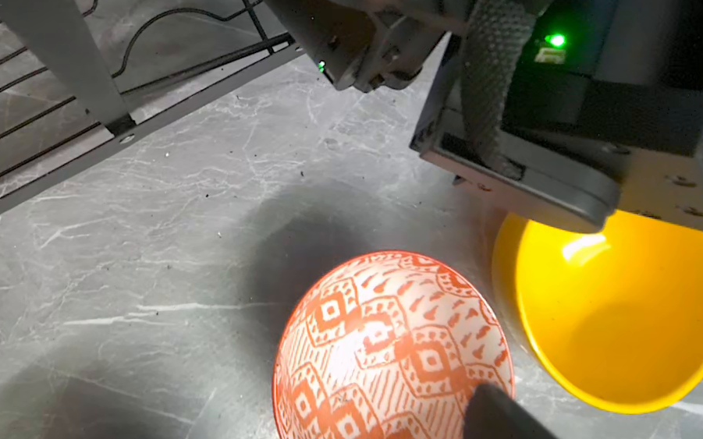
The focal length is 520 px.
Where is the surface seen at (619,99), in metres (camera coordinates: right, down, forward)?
(0.059, -0.027, 0.136)

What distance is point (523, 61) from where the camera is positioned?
0.477 ft

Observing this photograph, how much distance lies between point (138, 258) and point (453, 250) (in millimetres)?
185

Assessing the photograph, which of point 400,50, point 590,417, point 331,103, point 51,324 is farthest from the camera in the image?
point 590,417

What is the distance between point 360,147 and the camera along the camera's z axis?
0.323 metres

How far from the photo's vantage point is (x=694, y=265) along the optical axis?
0.330 m

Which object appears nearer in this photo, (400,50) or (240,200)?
(400,50)

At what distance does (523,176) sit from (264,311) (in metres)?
0.197

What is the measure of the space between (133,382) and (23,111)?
154mm

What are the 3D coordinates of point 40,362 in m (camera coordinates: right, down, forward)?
(-0.169, 0.075, 0.271)

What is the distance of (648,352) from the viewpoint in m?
0.339

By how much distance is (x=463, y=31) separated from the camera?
0.411 ft

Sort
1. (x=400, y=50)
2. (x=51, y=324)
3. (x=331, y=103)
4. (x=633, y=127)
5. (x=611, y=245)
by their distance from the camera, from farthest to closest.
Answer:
(x=611, y=245)
(x=331, y=103)
(x=51, y=324)
(x=400, y=50)
(x=633, y=127)

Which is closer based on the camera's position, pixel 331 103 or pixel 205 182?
pixel 205 182

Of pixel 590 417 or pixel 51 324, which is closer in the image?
pixel 51 324

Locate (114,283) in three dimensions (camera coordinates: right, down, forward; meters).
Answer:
(-0.132, 0.034, 0.281)

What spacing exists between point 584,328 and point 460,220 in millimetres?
84

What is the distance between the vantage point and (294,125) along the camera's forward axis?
12.17 inches

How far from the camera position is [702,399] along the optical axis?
0.399 meters

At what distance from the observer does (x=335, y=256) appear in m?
0.321

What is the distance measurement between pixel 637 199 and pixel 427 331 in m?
0.179

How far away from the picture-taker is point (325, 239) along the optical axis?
31.9 cm

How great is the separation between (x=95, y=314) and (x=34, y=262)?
0.043 m
